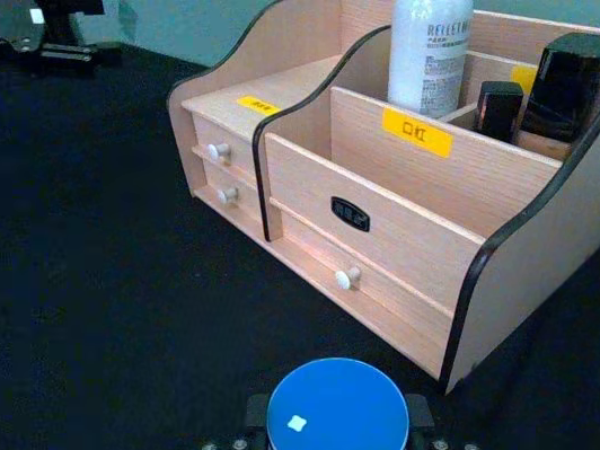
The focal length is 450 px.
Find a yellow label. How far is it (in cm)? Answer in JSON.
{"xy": [417, 132], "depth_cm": 25.5}
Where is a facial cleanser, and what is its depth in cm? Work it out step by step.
Pixel: (431, 51)
Edge pixels: (391, 55), (464, 59)
Apparent span = √((464 - 391)² + (59 - 55)²) = 73 px
Real span ≈ 4.2 cm
Depth = focal length · real span / apparent span = 450 · 4.2 / 73 = 25.9 cm
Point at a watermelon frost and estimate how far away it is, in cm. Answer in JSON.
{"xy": [336, 421], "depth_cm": 14.4}
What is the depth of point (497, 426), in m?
0.218
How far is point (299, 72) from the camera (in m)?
0.387
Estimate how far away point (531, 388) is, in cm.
23.3
